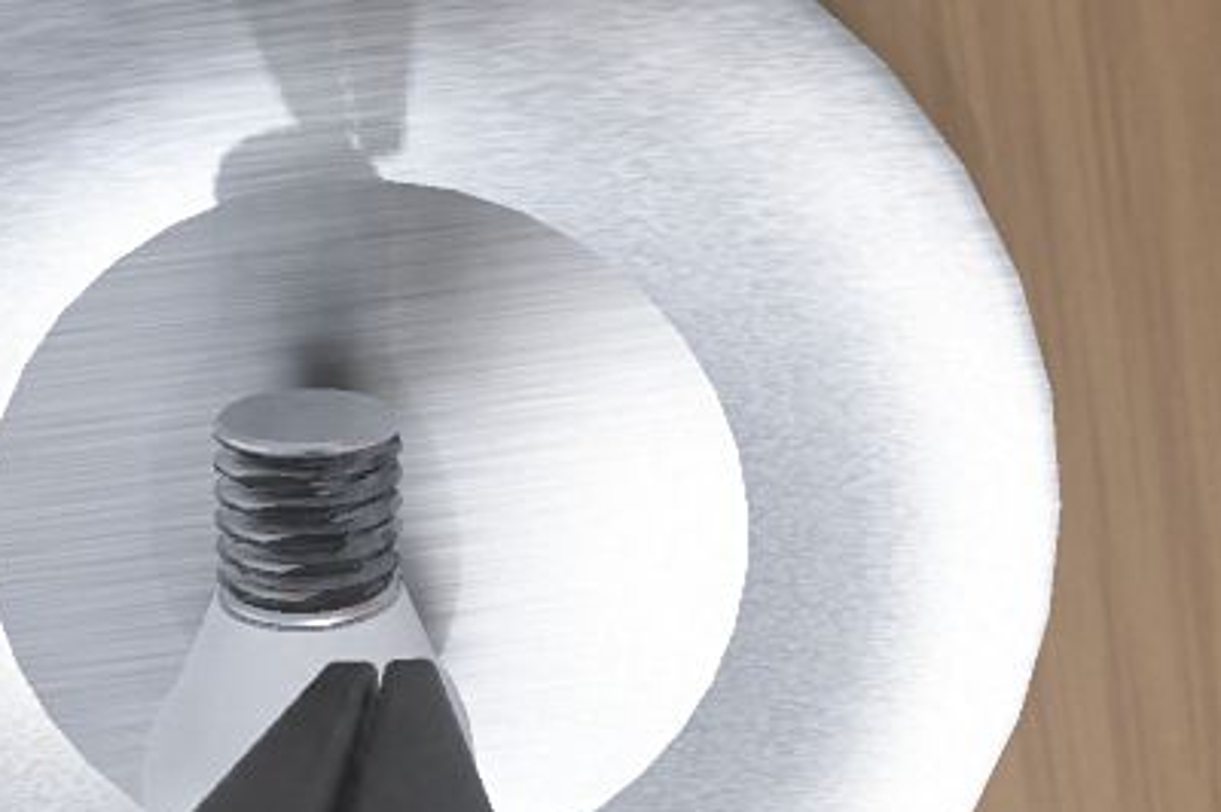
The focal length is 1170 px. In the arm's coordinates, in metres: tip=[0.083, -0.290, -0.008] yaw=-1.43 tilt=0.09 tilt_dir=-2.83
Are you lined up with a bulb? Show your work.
Bulb: at (288, 584)
Going straight down, the gripper lands at: (408, 510)
Offset right in the picture ≈ -0.013 m
Offset up in the picture ≈ 0.005 m, after correcting for the viewing angle (in raw pixels, the point is below the landing spot)
Picture right, in the arm's axes = (cos(yaw), sin(yaw)) = (cos(-1.43), sin(-1.43)) = (0.140, -0.990)
Picture up, in the arm's axes = (-sin(yaw), cos(yaw)) = (0.990, 0.140)
Move = offset right * picture right + offset up * picture up = -0.013 * (0.140, -0.990) + 0.005 * (0.990, 0.140) = (0.003, 0.014) m
New position = tip + move = (0.083, -0.290) + (0.003, 0.014) = (0.086, -0.276) m
Length of the move = sqrt(0.003^2 + 0.014^2) = 0.014 m
Lined up (within 0.02 m)? 0.014 < 0.02, so yes
